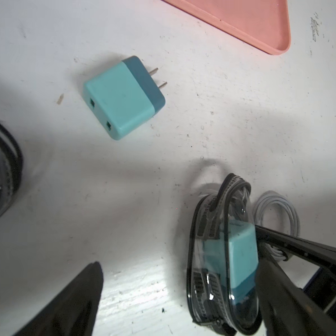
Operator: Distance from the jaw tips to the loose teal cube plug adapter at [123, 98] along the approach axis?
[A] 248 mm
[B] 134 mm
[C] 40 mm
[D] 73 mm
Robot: [D] 73 mm
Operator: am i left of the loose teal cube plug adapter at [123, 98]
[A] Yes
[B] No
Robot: [B] No
